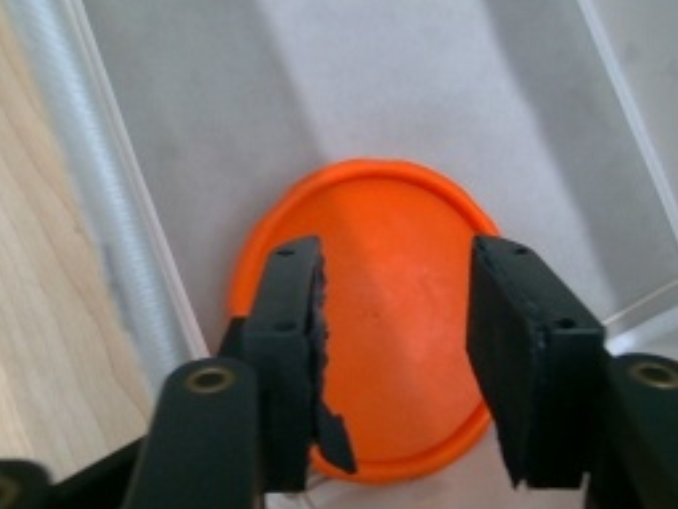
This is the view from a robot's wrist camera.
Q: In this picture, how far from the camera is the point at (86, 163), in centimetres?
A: That's 8.9 cm.
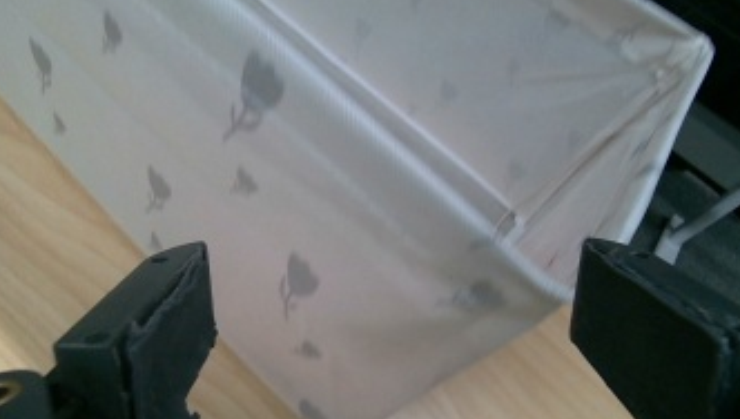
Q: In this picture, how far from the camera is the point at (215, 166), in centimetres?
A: That's 19.5 cm.
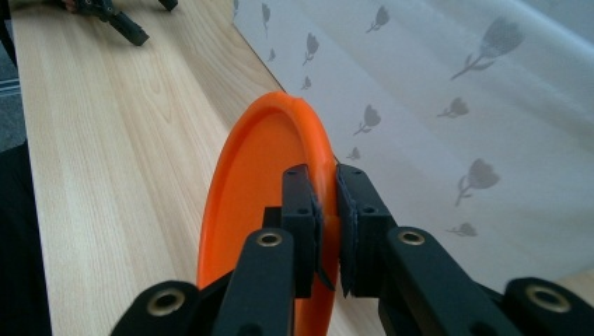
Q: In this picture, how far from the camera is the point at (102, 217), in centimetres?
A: That's 25.3 cm.
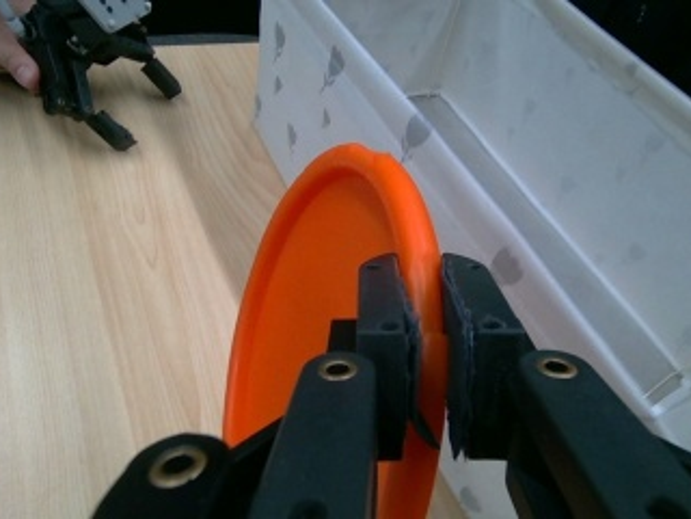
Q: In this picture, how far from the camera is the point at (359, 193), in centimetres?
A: That's 18.4 cm.
